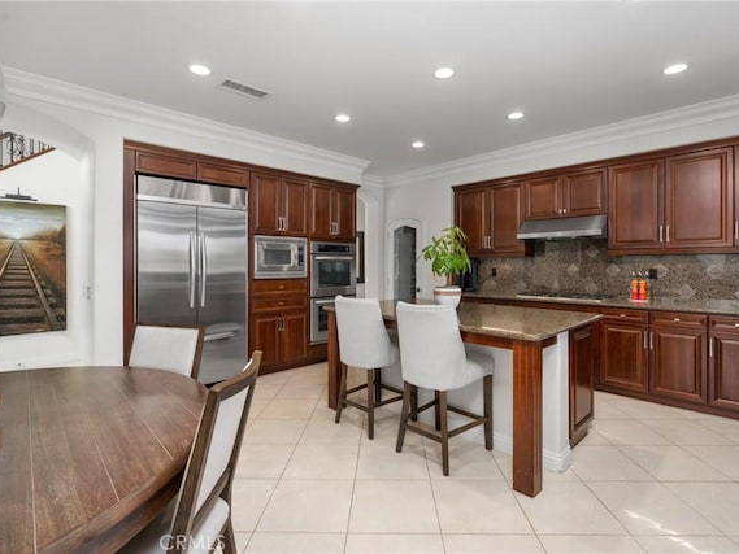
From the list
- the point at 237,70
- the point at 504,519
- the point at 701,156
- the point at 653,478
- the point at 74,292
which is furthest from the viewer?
the point at 74,292

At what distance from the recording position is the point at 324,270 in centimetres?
486

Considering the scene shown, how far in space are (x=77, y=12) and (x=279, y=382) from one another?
3.33m

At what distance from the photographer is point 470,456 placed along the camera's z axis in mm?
2498

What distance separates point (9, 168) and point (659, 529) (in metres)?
6.77

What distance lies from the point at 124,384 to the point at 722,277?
4.71m

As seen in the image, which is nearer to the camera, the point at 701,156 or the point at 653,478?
the point at 653,478

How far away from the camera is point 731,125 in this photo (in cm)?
324

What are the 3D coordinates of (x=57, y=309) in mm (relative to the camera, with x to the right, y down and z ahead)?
(-3865, 406, 4849)

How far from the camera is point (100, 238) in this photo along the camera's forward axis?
3.31 metres

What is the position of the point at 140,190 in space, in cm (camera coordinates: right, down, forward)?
(-208, -79, 353)

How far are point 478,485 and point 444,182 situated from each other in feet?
13.9

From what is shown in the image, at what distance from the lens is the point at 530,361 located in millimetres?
2030

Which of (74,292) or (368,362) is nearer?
(368,362)

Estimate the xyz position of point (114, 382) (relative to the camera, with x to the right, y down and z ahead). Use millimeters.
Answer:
(-1119, 465, 1713)

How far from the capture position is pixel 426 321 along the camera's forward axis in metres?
2.22

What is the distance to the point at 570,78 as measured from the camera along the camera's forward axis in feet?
9.38

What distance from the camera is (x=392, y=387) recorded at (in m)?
3.33

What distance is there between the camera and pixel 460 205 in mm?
5273

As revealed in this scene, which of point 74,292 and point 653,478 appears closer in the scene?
point 653,478

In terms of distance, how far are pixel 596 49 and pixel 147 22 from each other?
9.16 ft

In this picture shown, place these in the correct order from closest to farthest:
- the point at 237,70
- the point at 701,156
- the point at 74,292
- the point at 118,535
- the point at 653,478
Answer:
the point at 118,535
the point at 653,478
the point at 237,70
the point at 701,156
the point at 74,292

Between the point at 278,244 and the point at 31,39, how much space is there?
8.26 ft
